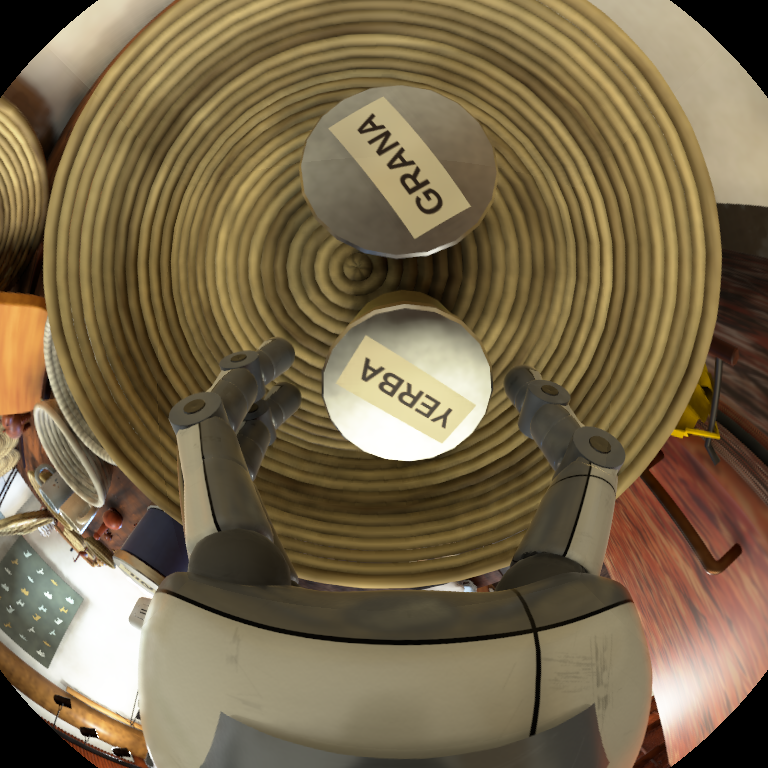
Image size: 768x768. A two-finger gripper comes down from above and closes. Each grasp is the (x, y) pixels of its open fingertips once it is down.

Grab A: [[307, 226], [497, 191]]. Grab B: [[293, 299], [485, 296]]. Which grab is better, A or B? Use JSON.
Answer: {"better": "A", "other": "slips"}

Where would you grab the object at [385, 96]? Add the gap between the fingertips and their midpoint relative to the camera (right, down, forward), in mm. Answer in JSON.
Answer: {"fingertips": [[296, 188], [501, 195]], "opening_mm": 89, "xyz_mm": [6, -83, 100]}

